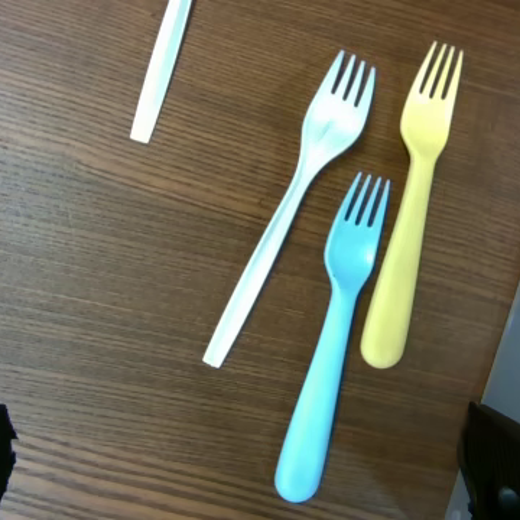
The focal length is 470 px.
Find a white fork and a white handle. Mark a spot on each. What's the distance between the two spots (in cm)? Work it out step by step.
White fork: at (338, 110), depth ~ 22.0 cm
White handle: at (263, 257), depth ~ 22.6 cm
Gap across the image ~ 7.7 cm
Depth gap = 22.6 - 22.0 = 0.6 cm
Total distance = sqrt(gap across the image**2 + depth gap**2) = sqrt(7.7**2 + 0.6**2) = 7.7 cm
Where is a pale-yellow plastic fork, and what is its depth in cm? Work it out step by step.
Pixel: (431, 100)
Edges: (378, 367), (440, 46)
Size in pixels = sqrt((440 - 378)**2 + (367 - 46)**2) = 327 px
Actual size ~ 16.8 cm
Depth = focal length * actual size / size in pixels = 470 * 16.8 / 327 = 24.1 cm
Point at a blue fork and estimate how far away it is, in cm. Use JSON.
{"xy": [354, 237], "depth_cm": 22.8}
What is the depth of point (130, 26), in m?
0.222
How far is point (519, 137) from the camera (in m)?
0.245
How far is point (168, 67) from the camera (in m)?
0.223
